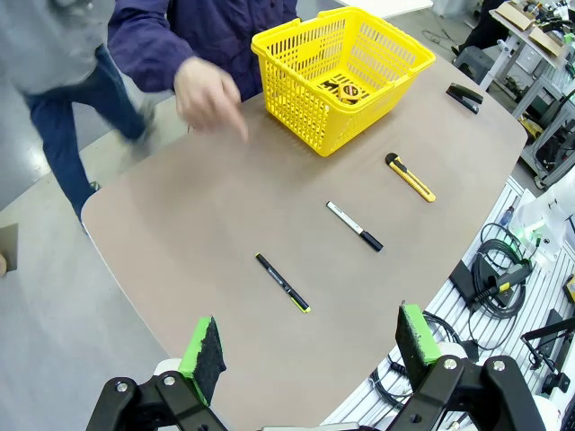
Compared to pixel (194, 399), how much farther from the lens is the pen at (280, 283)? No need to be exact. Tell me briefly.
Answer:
0.46 meters more distance.
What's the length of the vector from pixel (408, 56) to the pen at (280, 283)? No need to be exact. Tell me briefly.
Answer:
Close to 0.59 meters.
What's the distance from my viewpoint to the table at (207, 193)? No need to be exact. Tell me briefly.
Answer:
Around 0.61 meters.
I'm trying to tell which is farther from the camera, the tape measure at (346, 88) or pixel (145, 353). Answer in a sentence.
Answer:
Pixel (145, 353) is further.
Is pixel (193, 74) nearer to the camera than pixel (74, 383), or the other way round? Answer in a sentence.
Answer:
Pixel (193, 74) is nearer.
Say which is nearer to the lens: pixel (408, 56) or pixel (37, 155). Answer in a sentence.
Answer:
That's pixel (408, 56).
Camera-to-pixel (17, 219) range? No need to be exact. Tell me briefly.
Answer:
Looks like 1.38 meters.
